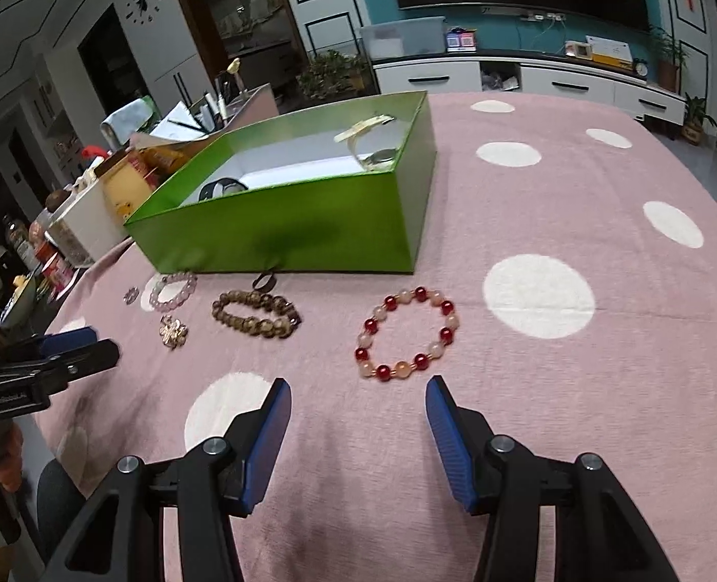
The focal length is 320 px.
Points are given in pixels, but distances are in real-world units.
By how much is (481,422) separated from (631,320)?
137 mm

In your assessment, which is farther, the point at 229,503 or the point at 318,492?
the point at 318,492

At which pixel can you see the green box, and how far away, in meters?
(283, 222), 0.198 meters

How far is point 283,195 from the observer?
7.07 inches

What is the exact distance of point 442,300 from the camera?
0.18 meters

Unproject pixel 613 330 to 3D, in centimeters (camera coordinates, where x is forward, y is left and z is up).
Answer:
(13.6, -14.6, -2.1)

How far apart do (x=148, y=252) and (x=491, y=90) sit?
1.90 meters

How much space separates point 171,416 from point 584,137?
1.730 ft

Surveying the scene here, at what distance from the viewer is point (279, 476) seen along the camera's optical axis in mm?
134

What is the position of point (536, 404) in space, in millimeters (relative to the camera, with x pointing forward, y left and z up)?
(127, -85, -53)

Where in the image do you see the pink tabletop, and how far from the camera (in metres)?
(595, 186), 0.225 metres

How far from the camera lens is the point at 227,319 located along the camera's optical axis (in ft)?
0.70

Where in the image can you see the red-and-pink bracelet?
[406, 332]

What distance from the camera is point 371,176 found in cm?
15.7

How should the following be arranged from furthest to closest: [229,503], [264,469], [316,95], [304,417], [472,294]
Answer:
[316,95] → [472,294] → [304,417] → [264,469] → [229,503]

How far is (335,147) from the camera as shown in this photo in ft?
1.17

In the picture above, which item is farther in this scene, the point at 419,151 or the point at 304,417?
the point at 419,151

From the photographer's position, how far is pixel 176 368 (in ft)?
0.66

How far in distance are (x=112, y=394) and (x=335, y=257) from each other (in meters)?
0.22

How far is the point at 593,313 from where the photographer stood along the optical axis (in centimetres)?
14.8
